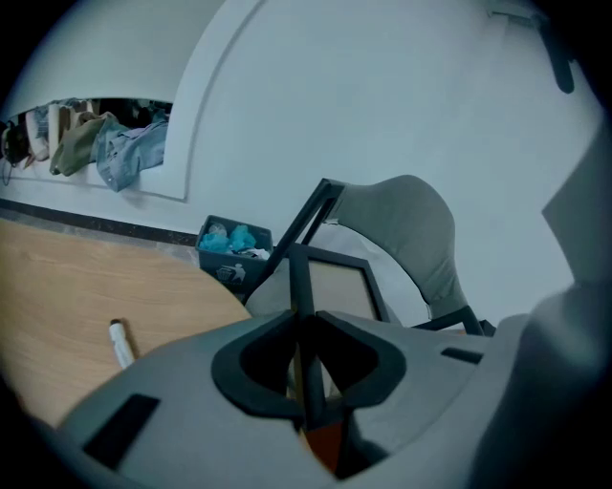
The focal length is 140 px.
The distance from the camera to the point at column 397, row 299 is 655 millimetres.
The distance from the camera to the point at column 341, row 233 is 916 millimetres.
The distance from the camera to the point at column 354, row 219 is 406 millimetres.
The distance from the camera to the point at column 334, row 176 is 585 millimetres.
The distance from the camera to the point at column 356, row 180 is 624 millimetres.
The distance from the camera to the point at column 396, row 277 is 686 millimetres.
